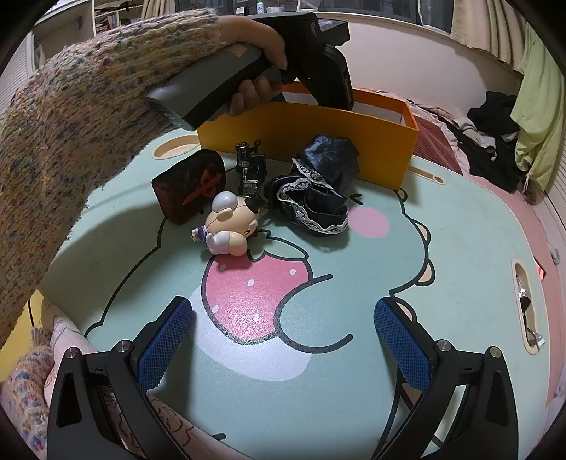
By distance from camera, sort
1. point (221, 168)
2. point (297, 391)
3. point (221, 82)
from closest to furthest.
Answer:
point (297, 391)
point (221, 82)
point (221, 168)

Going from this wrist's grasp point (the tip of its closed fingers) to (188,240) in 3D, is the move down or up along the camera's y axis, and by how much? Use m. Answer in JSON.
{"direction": "up", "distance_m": 0.031}

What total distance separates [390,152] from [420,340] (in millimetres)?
160

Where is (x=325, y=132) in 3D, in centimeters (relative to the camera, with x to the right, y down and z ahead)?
(4.5, -9.2, 17.9)

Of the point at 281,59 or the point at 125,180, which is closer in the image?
the point at 281,59

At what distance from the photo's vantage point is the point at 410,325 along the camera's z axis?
0.075 meters

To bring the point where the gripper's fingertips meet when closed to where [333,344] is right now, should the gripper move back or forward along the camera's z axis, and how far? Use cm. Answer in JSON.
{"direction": "back", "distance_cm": 2.9}

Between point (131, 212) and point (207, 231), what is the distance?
11.7 cm

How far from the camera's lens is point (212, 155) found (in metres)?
0.160

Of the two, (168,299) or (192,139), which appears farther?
(192,139)

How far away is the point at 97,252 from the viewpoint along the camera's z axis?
0.147 metres

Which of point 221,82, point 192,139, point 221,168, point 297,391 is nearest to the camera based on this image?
point 297,391

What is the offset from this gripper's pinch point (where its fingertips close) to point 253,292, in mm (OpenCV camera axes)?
(-15, -1, -5)

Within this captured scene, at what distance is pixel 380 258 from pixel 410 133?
0.361 ft

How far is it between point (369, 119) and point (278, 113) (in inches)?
3.33

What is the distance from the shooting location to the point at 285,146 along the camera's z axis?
0.209 m

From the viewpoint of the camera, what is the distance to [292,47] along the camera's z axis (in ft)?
0.429

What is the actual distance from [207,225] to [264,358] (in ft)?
0.285

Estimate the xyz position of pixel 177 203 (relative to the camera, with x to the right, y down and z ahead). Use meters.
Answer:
(-0.074, -0.022, 0.148)

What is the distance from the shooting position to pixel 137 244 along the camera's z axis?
6.03 inches

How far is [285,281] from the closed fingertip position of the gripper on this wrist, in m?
0.009

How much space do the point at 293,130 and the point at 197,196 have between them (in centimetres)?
10.9

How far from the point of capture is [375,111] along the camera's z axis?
24.0cm

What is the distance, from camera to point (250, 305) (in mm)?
119

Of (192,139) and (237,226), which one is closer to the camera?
(237,226)

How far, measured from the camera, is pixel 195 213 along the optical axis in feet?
0.559

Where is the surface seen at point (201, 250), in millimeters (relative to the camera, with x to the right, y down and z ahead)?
(-54, 12, 148)
